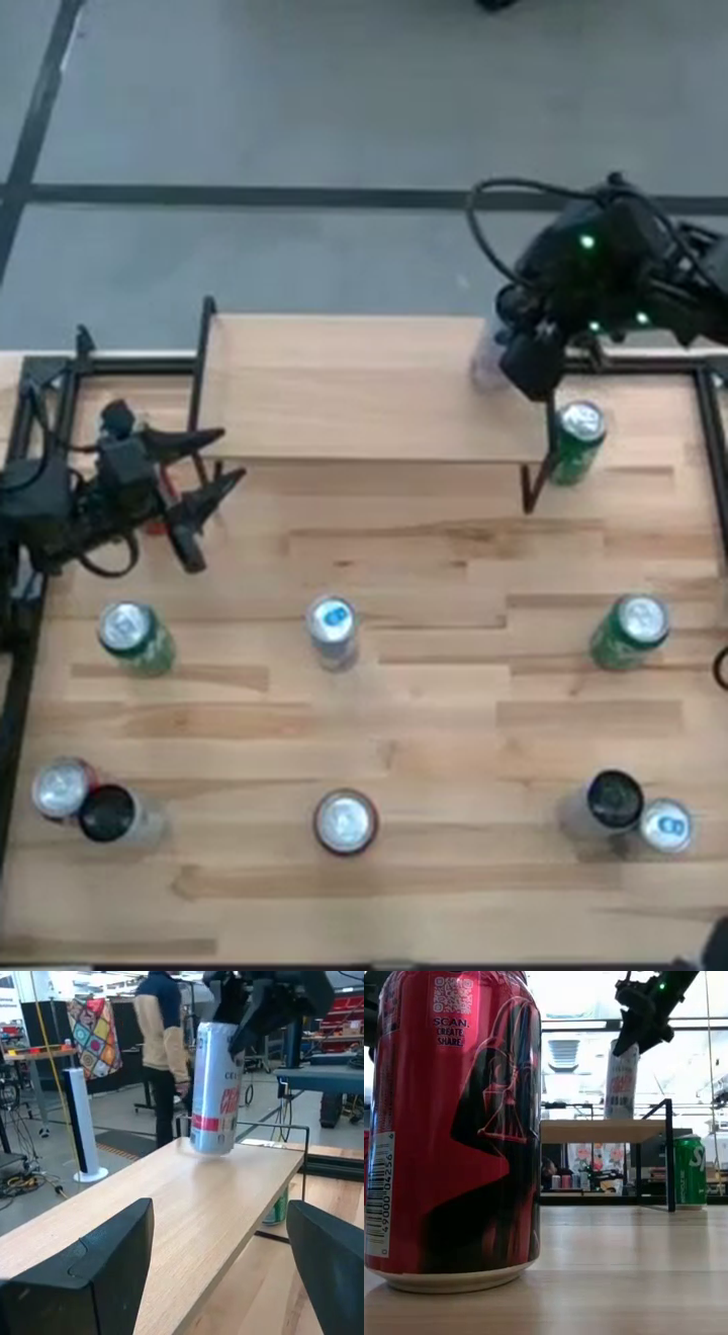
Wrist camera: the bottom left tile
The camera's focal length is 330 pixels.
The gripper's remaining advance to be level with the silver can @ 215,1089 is 28.0 cm.
